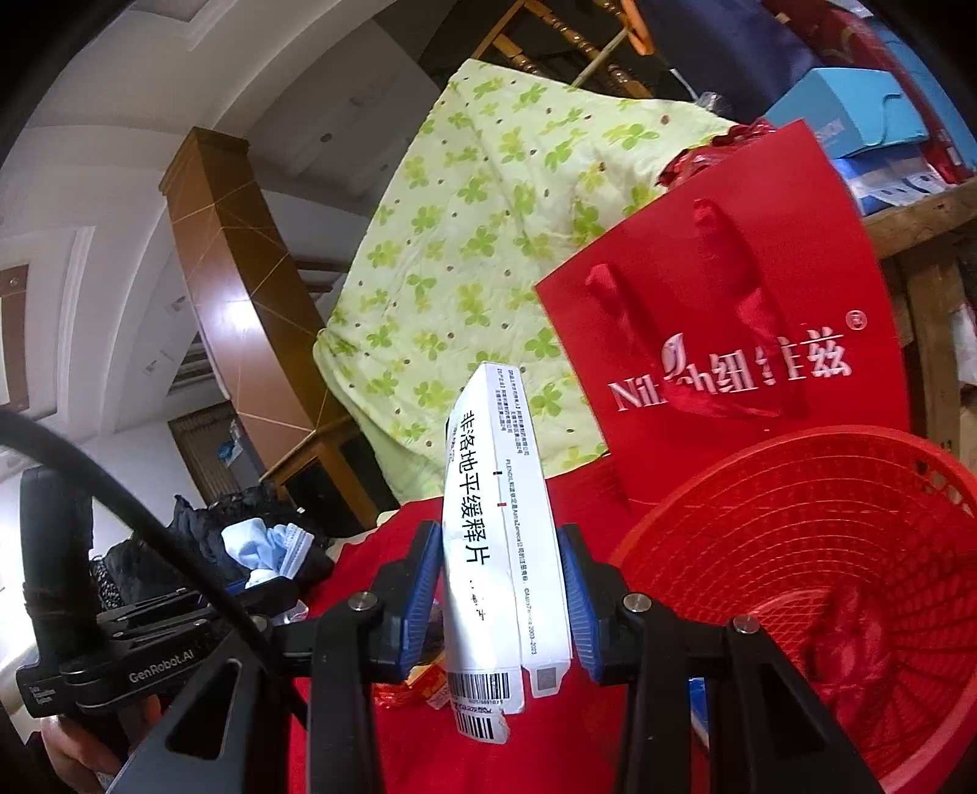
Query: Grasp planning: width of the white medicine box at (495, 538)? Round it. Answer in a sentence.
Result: The width of the white medicine box at (495, 538) is 3cm.
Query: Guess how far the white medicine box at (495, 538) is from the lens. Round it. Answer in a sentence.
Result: The camera sees the white medicine box at (495, 538) at a depth of 11cm.
